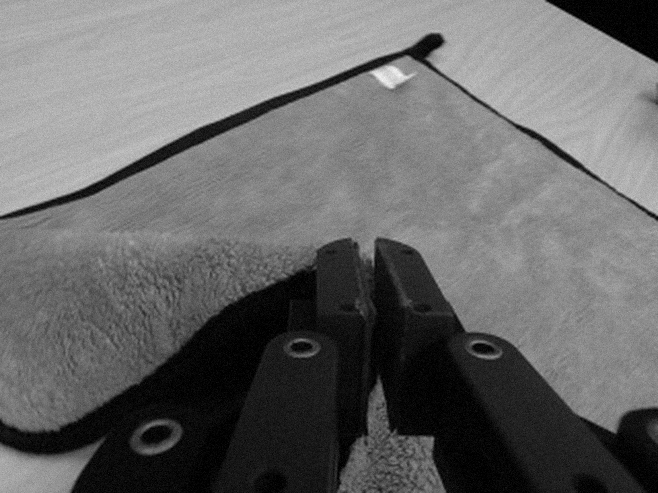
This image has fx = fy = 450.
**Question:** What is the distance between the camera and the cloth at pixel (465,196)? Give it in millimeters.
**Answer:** about 267 millimetres

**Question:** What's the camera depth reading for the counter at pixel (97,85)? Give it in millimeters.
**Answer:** about 256 millimetres

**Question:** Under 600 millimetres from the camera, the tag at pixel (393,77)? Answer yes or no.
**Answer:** yes

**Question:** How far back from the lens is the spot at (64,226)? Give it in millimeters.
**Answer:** about 193 millimetres

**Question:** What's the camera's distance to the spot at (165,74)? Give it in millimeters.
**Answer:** about 275 millimetres

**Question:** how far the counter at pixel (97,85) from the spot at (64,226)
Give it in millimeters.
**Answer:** about 108 millimetres

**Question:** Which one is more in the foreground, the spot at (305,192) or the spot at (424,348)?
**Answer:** the spot at (424,348)

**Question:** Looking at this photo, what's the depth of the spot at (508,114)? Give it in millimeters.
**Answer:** about 338 millimetres

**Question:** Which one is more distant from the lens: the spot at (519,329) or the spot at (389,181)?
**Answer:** the spot at (389,181)

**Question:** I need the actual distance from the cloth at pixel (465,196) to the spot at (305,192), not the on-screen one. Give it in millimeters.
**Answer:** about 98 millimetres

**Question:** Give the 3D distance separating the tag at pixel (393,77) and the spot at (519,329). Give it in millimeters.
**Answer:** about 203 millimetres

